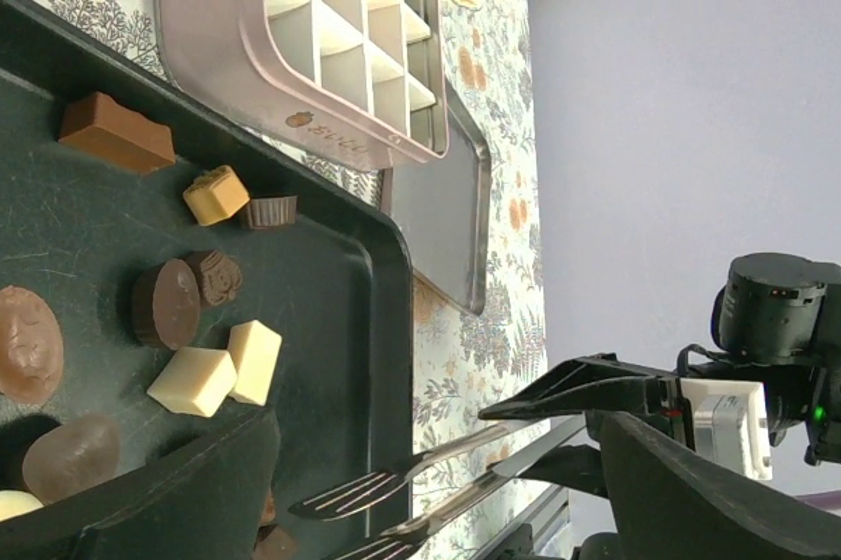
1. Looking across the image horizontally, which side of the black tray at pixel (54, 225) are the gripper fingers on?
right
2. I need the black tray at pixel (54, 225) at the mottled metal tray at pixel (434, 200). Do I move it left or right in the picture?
right
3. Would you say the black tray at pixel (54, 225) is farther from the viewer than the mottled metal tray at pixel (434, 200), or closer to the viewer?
closer
